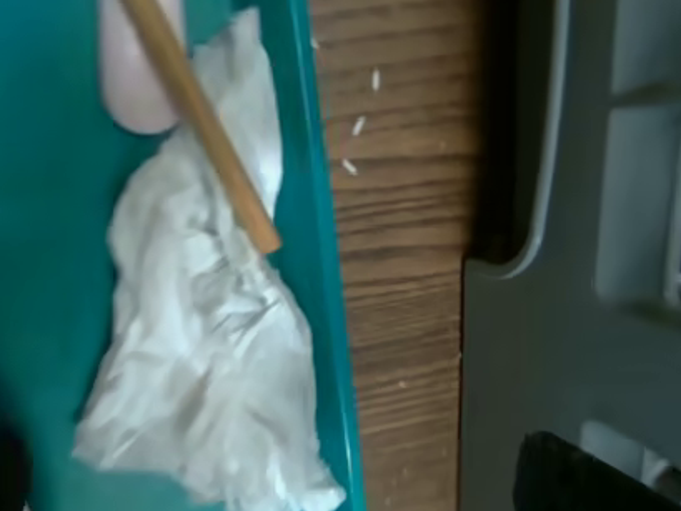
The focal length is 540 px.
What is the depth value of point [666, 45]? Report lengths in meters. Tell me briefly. Point [666, 45] sits 0.133 m from the camera.
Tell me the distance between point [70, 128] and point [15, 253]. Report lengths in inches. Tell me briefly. The Euclidean distance from point [70, 128] to point [15, 253] measures 1.5 in.
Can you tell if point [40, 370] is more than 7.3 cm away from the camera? yes
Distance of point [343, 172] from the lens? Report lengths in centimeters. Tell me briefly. The depth of point [343, 172] is 17.5 cm.
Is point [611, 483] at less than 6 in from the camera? yes
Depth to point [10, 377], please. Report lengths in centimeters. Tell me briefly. Relative to the camera, point [10, 377] sits at a depth of 14.6 cm.
